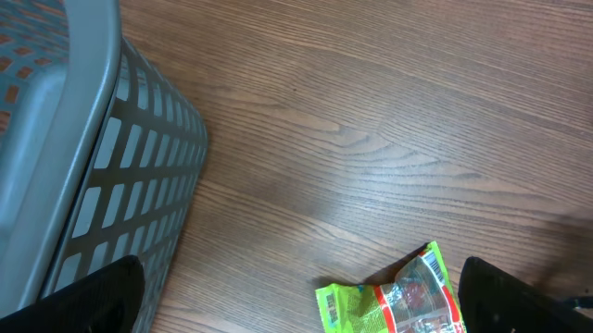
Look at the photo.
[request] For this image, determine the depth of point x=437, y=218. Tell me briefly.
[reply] About 37.8 cm.
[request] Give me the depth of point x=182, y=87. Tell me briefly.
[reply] Looks like 39.4 cm.
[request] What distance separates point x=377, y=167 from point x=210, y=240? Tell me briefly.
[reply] Close to 23.3 cm.
